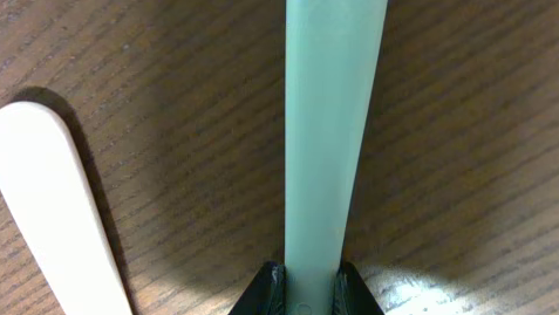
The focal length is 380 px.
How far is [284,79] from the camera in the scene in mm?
90

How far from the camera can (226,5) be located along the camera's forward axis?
0.089 meters

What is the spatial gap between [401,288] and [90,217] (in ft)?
0.272

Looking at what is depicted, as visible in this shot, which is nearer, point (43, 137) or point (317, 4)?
point (317, 4)

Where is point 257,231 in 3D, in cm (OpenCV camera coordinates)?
(-0.5, 1.9, 9.9)

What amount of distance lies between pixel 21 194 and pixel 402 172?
0.098m

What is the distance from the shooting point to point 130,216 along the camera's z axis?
0.104 meters

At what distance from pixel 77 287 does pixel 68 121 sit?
0.151 feet

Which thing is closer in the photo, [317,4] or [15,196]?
[317,4]

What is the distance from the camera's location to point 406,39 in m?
0.084

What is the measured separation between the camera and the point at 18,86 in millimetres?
101

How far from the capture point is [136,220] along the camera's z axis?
10.4 cm

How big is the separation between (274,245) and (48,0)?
0.082 m

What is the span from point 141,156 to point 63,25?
0.037 metres

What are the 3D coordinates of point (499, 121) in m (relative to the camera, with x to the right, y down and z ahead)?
(0.051, -0.008, 0.084)

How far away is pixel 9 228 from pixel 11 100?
0.036 meters

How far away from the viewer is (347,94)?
0.270ft

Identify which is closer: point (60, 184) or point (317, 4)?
point (317, 4)

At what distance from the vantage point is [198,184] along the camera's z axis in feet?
0.324

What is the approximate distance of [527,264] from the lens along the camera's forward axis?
0.089 meters

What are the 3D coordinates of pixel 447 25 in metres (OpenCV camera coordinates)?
(0.037, -0.029, 0.082)
